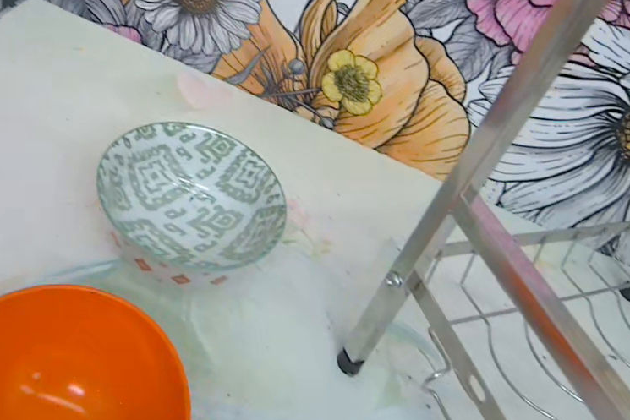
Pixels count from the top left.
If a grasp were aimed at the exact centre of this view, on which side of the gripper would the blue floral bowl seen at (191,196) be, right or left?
left
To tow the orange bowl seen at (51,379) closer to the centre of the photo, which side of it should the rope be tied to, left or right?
right
